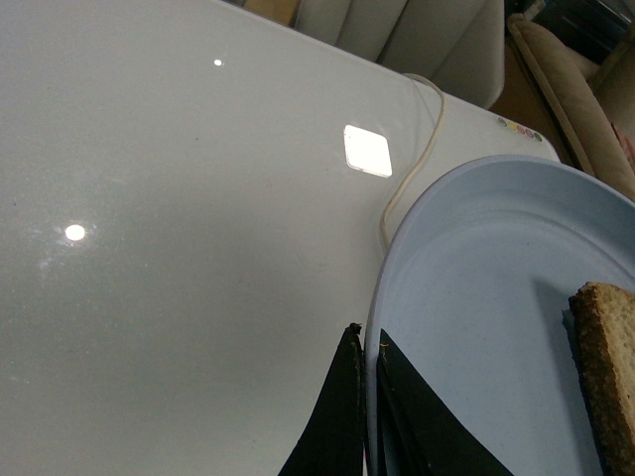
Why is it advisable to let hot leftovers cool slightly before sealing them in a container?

Doing so reduces the condensation that would otherwise collect inside and make the food soggy.

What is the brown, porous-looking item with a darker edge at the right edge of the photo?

A slice of bread

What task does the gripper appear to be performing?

Handling a plate of food

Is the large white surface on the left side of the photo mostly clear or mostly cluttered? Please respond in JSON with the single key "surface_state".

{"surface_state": "mostly clear"}

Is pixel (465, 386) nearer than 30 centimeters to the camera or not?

yes

